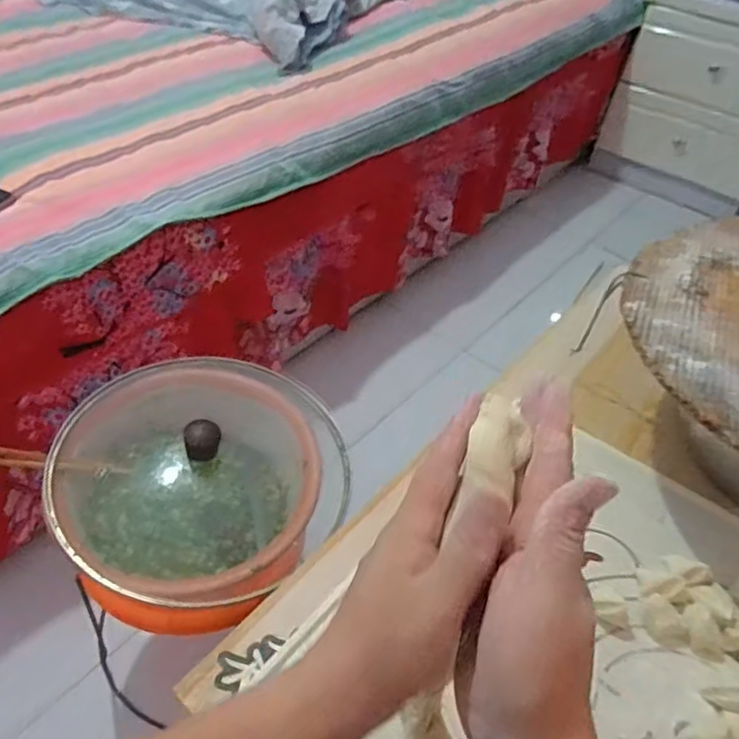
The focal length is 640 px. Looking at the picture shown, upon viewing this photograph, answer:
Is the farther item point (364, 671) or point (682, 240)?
point (682, 240)

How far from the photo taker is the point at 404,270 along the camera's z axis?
1505 mm

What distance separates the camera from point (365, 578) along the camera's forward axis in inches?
10.71

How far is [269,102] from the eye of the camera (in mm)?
1138

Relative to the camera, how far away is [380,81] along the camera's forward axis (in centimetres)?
126.4

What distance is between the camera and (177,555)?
0.654 meters

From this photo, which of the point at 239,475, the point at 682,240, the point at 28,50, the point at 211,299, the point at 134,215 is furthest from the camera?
the point at 28,50

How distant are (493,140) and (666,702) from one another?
1.343m

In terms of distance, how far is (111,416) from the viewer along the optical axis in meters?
0.729

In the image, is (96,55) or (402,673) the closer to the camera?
(402,673)

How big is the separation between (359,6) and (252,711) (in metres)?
1.556

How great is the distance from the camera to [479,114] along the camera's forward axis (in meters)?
1.478

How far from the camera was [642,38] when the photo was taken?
188.8cm

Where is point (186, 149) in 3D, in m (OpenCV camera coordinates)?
(-0.294, -0.349, 1.019)

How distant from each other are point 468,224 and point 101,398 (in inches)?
44.80

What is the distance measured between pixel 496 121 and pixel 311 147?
608 mm

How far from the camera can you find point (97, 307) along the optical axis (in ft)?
2.905

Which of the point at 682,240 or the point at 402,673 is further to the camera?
the point at 682,240

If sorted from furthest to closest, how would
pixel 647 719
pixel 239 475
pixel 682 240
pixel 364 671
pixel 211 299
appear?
pixel 211 299, pixel 239 475, pixel 682 240, pixel 647 719, pixel 364 671

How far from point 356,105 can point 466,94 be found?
0.301 meters

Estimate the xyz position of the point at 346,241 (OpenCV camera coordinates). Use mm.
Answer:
(-49, -250, 1283)

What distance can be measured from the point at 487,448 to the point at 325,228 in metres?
0.975

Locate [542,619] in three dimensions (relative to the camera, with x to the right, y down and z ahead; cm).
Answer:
(6.4, 9.3, 24.1)
